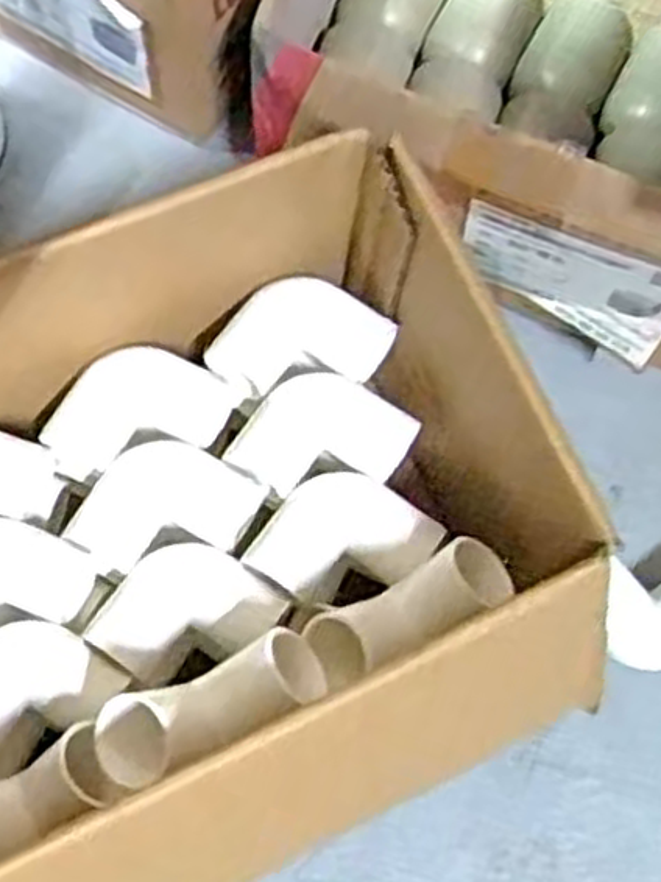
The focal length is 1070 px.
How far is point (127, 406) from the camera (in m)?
0.405
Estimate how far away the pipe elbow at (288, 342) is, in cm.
41.9
